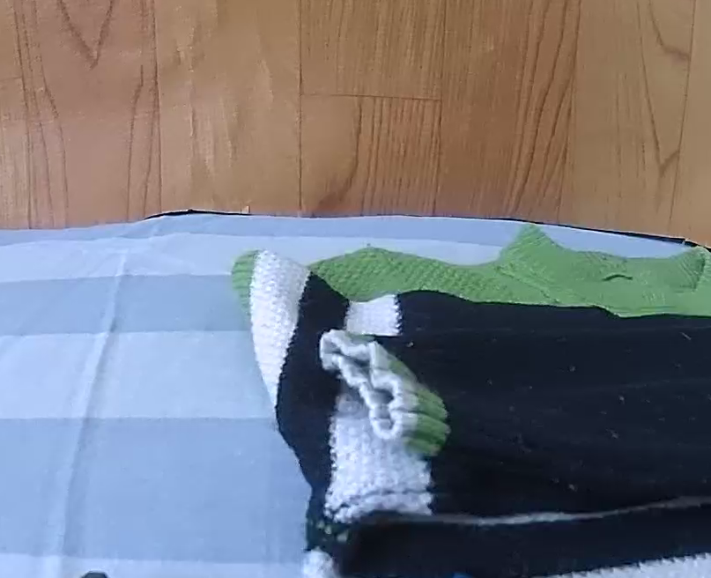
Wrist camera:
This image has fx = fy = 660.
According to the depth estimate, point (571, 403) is 189 mm from the camera.
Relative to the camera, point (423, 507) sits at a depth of 151 mm.
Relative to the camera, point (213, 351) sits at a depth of 247 mm.
